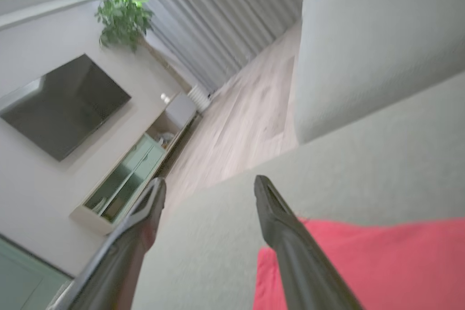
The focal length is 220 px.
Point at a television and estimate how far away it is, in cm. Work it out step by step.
Position in the image: (56, 109)
Edge pixels: (38, 78), (88, 135)
Apparent size = sqrt((88 - 38)^2 + (135 - 78)^2) = 76 px
Actual size: about 72.0 cm
Distance from the camera = focal length * actual size / apparent size = 220 * 72.0 / 76 = 208.4 cm
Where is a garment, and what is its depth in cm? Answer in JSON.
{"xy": [410, 265], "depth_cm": 11.1}
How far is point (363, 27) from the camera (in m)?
0.463
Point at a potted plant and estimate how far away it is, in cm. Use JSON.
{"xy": [123, 15], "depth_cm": 275.4}
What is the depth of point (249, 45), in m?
3.279
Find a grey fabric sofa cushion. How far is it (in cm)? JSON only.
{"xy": [392, 38], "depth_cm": 37.4}
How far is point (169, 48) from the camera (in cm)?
368.6
